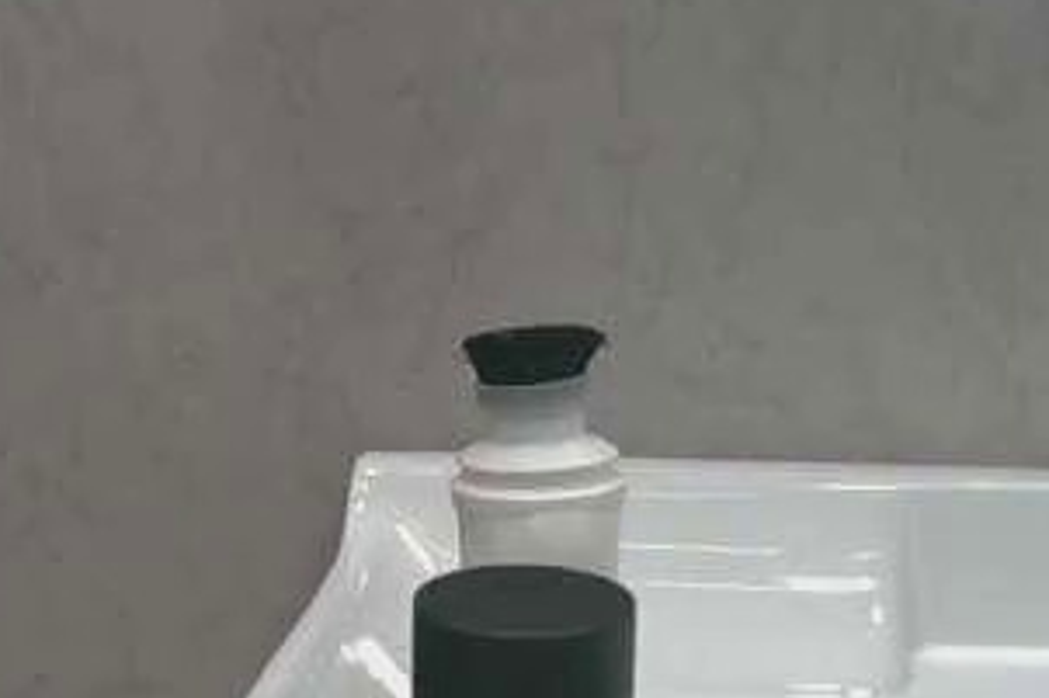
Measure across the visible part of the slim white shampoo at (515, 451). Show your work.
Actual size ≈ 3.5 cm
Edge pixels: (456, 451), (616, 451)
Size in pixels = 616 - 456 = 160 px
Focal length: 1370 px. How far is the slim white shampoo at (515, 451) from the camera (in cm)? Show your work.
Distance from the camera = focal length · actual size / size in pixels = 1370 · 3.5 / 160 = 30.0 cm
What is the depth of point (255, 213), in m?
0.549
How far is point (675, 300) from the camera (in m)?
0.541
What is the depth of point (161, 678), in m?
0.606
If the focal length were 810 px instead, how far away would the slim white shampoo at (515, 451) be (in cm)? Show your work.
Distance from the camera = focal length · actual size / size in pixels = 810 · 3.5 / 160 = 17.7 cm
